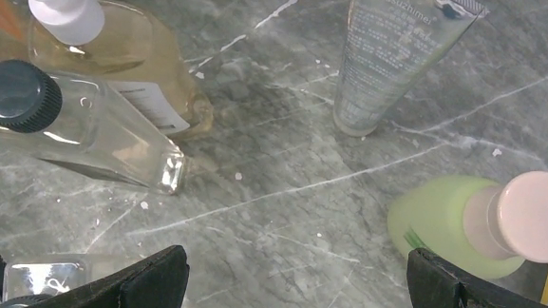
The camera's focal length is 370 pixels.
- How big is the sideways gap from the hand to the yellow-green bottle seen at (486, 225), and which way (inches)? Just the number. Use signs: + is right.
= 4.0
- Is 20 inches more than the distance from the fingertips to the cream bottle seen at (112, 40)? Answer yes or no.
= yes
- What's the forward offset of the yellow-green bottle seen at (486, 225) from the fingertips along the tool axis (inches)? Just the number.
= 1.7
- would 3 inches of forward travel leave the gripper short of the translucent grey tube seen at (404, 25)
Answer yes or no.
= yes
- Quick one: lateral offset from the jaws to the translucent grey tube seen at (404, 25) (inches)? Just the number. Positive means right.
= 2.3
